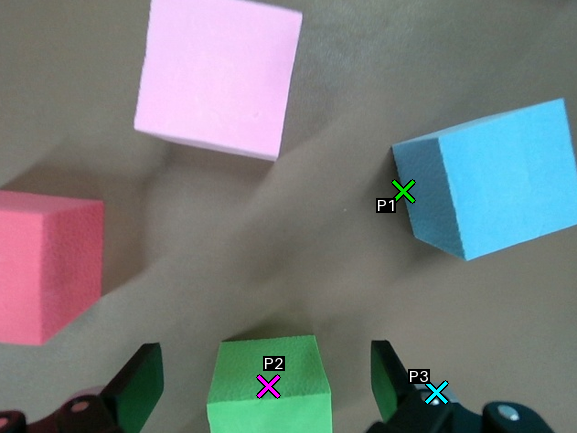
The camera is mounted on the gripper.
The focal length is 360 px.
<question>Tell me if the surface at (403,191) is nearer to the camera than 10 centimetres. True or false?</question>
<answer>false</answer>
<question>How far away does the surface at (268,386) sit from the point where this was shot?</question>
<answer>17.4 centimetres</answer>
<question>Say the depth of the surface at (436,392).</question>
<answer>10.4 centimetres</answer>
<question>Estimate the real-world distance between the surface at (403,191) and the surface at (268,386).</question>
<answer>13.4 centimetres</answer>
